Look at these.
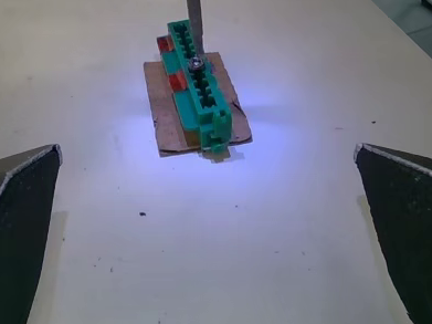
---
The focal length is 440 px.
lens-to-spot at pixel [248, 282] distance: 11 cm
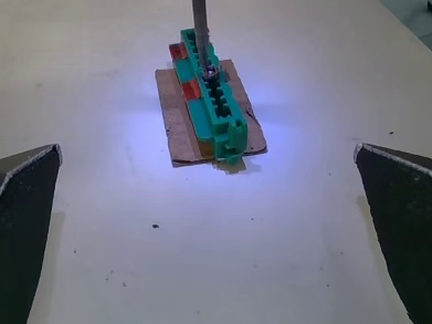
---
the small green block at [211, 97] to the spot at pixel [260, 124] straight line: 2 cm
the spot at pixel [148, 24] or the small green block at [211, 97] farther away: the spot at pixel [148, 24]
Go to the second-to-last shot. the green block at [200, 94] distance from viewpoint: 13 cm
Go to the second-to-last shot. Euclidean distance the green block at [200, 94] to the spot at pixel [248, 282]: 5 cm
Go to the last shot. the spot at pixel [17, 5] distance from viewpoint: 18 cm
